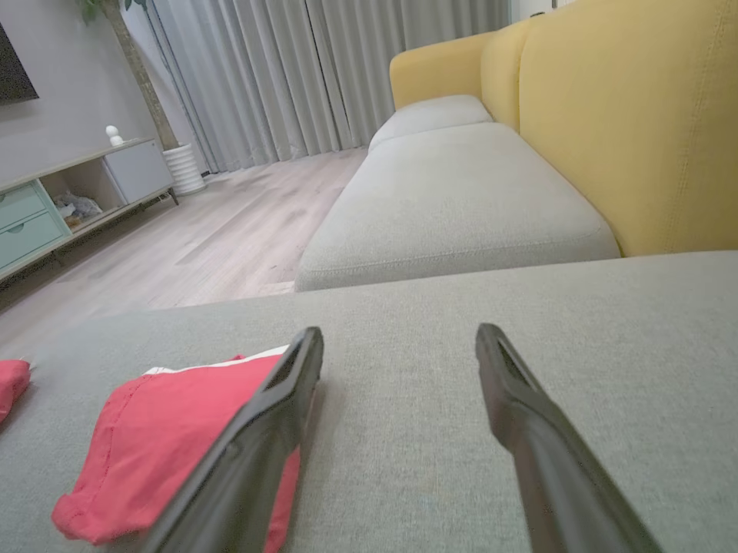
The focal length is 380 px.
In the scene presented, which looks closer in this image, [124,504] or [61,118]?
[124,504]

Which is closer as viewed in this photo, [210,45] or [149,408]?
[149,408]

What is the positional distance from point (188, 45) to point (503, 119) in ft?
10.506

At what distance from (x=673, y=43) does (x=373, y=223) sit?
0.502 metres

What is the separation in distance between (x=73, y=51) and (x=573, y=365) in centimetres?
370.3

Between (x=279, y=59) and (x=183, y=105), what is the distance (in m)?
1.056

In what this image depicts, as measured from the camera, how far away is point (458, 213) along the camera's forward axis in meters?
0.686

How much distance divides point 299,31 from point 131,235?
221.2cm

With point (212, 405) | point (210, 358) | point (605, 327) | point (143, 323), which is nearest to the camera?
point (212, 405)

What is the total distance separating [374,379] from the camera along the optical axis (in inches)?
12.55

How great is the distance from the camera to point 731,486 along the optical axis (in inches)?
7.28

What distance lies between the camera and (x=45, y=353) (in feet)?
1.759

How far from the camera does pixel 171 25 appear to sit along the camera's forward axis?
3.515 meters

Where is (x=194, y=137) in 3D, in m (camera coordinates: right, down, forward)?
(-1.705, -1.363, 3.942)

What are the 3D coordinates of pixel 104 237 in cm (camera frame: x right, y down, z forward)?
(-179.3, -25.9, 269.6)

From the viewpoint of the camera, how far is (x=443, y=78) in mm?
2673

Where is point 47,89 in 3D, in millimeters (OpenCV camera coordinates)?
(-2055, -1196, 2564)

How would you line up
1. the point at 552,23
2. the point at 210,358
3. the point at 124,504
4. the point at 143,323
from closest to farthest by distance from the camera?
the point at 124,504, the point at 210,358, the point at 143,323, the point at 552,23

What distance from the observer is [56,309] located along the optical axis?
5.720 feet

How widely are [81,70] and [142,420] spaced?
138.80 inches

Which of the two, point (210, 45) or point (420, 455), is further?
point (210, 45)

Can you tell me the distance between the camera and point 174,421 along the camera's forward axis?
261mm

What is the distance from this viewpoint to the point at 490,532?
197mm
